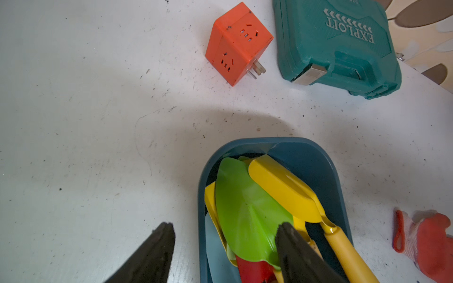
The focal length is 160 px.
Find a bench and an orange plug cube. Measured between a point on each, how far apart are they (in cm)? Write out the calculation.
Bench: at (73, 122), depth ≈ 16.8 cm
Orange plug cube: at (238, 43), depth ≈ 18.6 cm
Offset in the image plane ≈ 19.7 cm
Depth offset = 18.6 - 16.8 = 1.8 cm
Total distance = √(offset in the image plane² + depth offset²) = √(19.7² + 1.8²) = 19.8 cm
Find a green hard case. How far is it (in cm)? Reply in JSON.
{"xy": [338, 43], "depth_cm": 26.0}
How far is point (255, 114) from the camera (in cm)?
24.4
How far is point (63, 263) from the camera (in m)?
0.143
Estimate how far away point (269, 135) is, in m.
0.245
